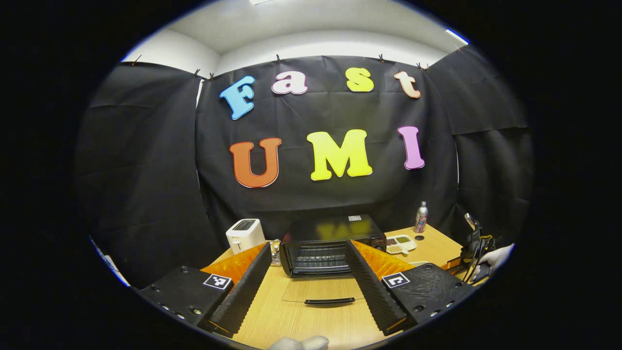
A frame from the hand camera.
Tell me the depth offset from the black electric oven near column 325, row 245 to the point at column 387, row 210. Answer in m.
Answer: by 0.367 m
In terms of distance from the camera, by what margin does the point at column 273, row 99 exceed the point at column 316, row 250 (m)?
Answer: It's 0.252 m farther away.
Please report the distance between the lens and the point at column 318, row 63. Answer in m.
Answer: The point at column 318, row 63 sits about 0.767 m away.
Give the depth of the point at column 258, row 216 relative to the camera. Answer in m.
Answer: The depth is 0.784 m.
